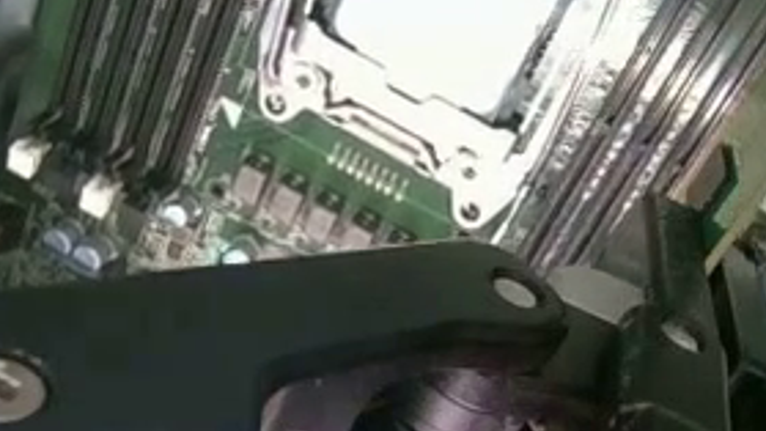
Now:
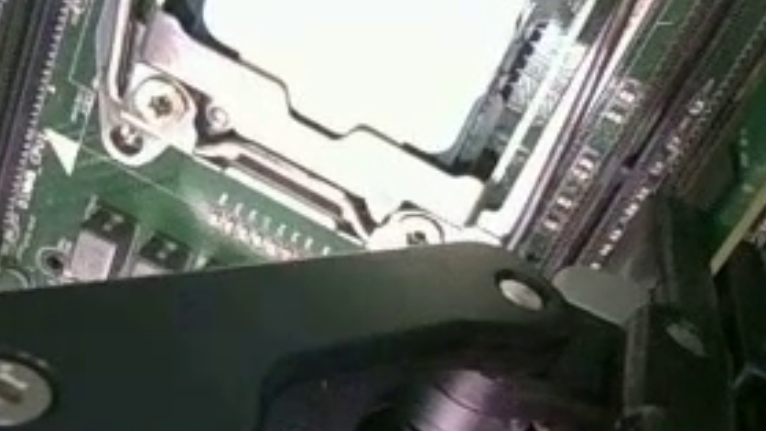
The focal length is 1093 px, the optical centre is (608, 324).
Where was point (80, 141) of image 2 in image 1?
[243, 106]
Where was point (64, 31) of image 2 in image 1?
[238, 33]
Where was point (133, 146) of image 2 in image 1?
[279, 109]
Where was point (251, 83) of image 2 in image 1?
[363, 67]
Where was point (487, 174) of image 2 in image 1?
[516, 128]
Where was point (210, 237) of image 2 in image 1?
[326, 172]
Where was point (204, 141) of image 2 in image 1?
[329, 105]
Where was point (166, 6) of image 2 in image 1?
[310, 16]
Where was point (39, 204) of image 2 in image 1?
[211, 149]
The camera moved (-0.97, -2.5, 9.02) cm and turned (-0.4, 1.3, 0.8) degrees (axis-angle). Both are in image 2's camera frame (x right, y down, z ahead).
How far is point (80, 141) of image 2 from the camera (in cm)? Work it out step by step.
In image 1: (243, 106)
Lens distortion: small
Corrected for the turn = (243, 106) rotated by (0.4, -1.3, -0.8) degrees = (212, 102)
Shift in x = 212 - 80 = 132 px
Pixels from centre = 212 - 608 = -396 px
Depth = (focal length * move right - pixels from centre * move ahead) / shift = (1093 * (-0.97) - (-396) * 9.02) / 132 = (-1060.21 - (-3571.92)) / 132 = 2511.71 / 132 = 19.0 cm
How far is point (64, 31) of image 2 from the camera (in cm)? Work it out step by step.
In image 1: (238, 33)
Lens distortion: small
Corrected for the turn = (238, 33) rotated by (0.4, -1.3, -0.8) degrees = (205, 28)
Shift in x = 205 - 64 = 141 px
Pixels from centre = 205 - 608 = -403 px
Depth = (focal length * move right - pixels from centre * move ahead) / shift = (1093 * (-0.97) - (-403) * 9.02) / 141 = (-1060.21 - (-3635.06)) / 141 = 2574.85 / 141 = 18.3 cm
